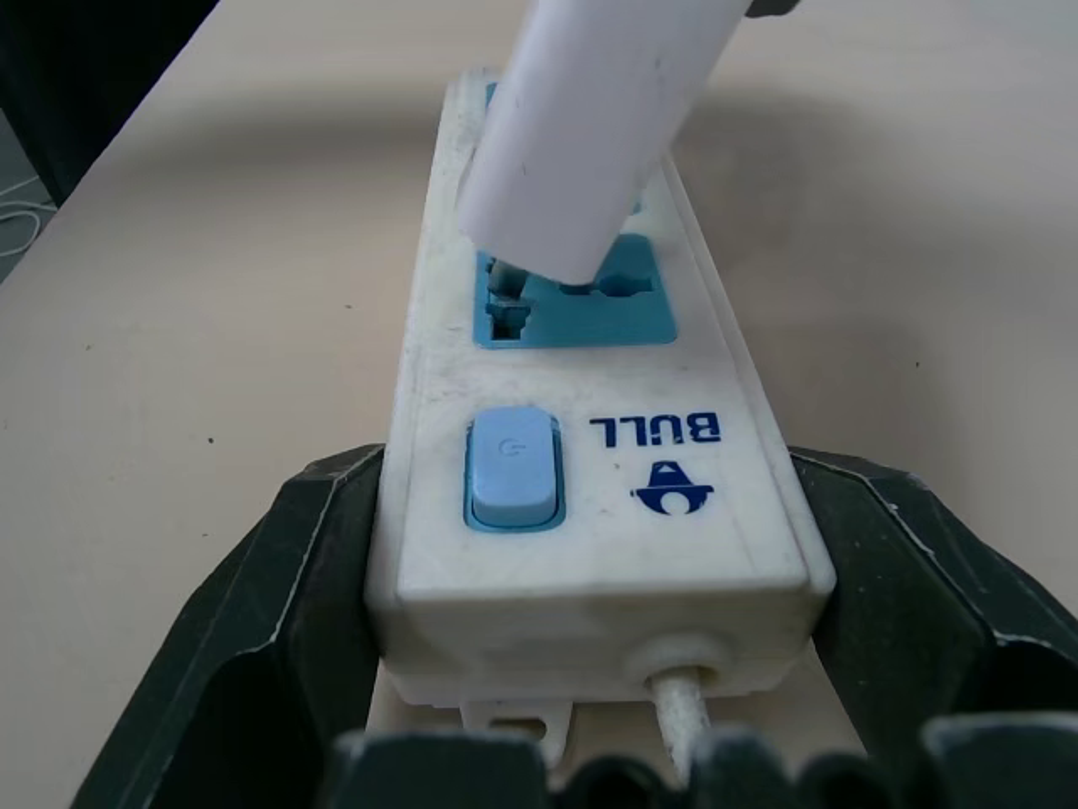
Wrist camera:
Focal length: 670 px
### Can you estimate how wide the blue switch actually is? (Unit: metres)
approximately 0.011 m

